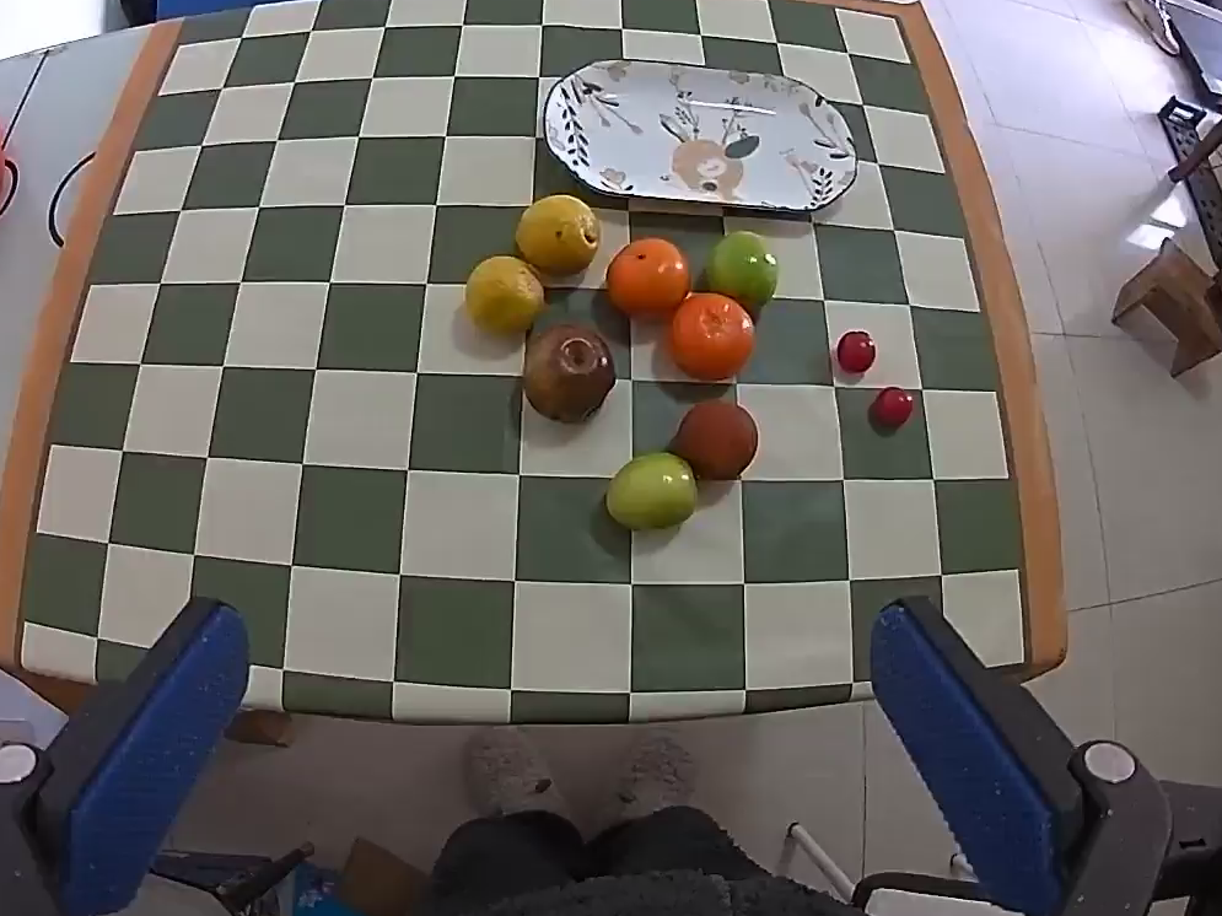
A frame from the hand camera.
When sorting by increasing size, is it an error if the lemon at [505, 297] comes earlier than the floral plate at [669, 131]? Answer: no
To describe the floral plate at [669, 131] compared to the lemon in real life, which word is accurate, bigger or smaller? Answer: bigger
